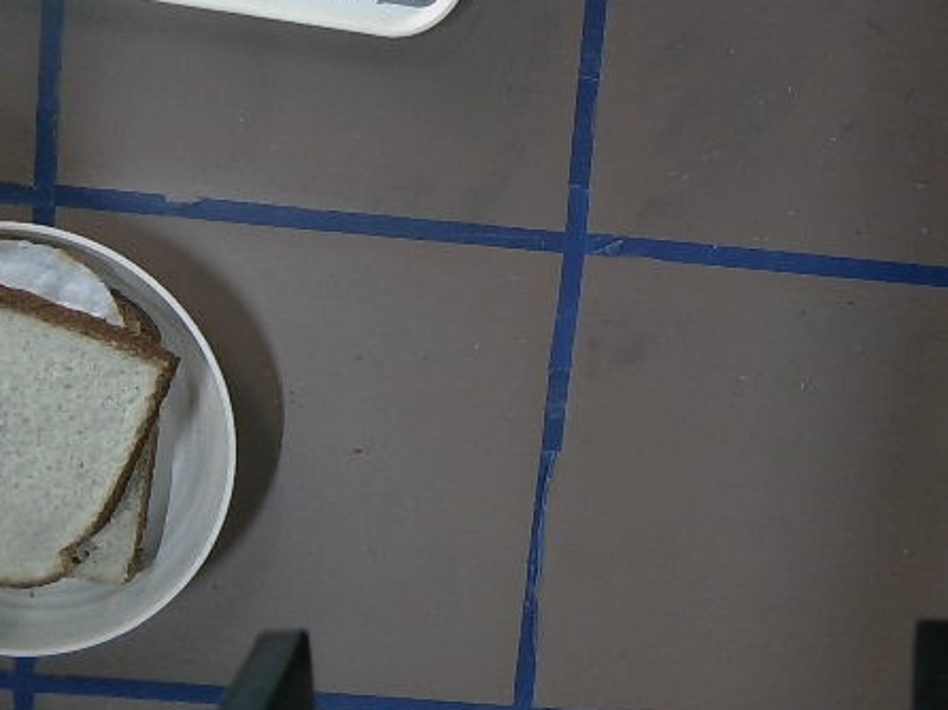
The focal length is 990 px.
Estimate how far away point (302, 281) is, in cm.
45.8
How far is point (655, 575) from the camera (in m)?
0.48
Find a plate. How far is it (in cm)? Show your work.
Pixel: (69, 615)
Opposite edges: (42, 228), (42, 653)
Apparent size = 653 - 228 = 425 px
True size ≈ 19.8 cm
Depth = focal length · true size / apparent size = 990 · 19.8 / 425 = 46.1 cm
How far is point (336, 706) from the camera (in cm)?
48.3
